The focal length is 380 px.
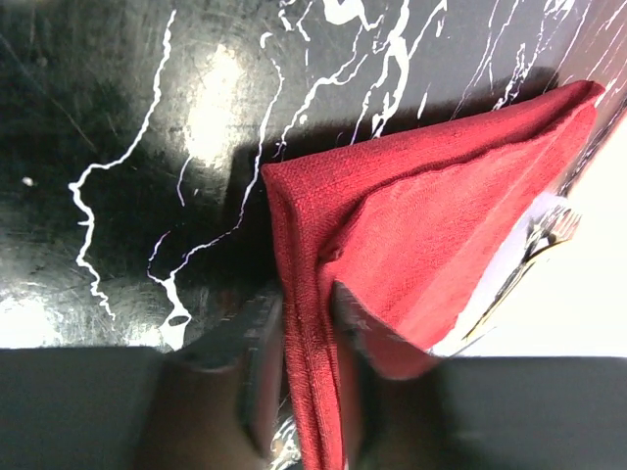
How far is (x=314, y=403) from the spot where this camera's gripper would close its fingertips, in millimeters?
49

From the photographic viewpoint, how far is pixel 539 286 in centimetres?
74.0

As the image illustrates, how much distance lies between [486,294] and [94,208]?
470mm

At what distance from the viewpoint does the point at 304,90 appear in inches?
4.26

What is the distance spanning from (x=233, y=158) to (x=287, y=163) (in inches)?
0.64

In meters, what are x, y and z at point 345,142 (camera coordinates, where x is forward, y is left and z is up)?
(0.133, -0.011, 0.033)

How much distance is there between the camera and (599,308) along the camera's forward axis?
2.241 ft

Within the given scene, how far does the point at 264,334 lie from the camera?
90 mm

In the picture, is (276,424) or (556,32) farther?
(276,424)

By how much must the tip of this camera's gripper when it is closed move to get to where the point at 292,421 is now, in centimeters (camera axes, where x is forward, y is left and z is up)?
(10.5, 1.3, -10.3)

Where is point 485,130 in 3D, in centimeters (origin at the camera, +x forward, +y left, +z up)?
(17.5, -7.8, 5.0)

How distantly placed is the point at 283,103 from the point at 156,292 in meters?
0.07

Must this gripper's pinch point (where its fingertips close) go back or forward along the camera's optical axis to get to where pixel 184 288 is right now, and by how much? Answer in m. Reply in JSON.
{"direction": "back", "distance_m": 0.028}

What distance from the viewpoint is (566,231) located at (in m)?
0.57

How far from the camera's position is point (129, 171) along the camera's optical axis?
88mm

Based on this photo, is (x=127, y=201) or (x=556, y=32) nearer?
(x=127, y=201)

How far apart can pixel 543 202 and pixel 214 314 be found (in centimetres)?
37.9

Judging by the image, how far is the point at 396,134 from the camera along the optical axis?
142mm

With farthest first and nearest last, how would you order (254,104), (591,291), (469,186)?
1. (591,291)
2. (469,186)
3. (254,104)

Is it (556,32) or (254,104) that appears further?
(556,32)

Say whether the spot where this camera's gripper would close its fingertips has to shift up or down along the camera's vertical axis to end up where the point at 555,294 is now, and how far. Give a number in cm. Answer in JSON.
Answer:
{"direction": "down", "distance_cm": 8.7}

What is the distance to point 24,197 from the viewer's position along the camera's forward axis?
0.08 m

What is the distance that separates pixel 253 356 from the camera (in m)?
0.07

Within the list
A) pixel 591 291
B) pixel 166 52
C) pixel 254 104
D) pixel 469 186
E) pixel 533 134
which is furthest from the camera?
pixel 591 291

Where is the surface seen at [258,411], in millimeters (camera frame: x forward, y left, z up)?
(67, 10, -30)

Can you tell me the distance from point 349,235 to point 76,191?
0.271 feet

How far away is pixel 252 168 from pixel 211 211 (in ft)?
0.06
